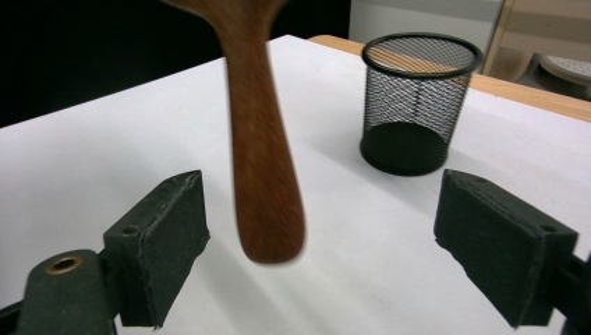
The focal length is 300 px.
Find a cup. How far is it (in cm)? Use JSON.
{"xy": [421, 63], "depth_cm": 26.4}
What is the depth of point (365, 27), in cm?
165.0
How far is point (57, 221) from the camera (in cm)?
26.5
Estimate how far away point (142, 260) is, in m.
0.062
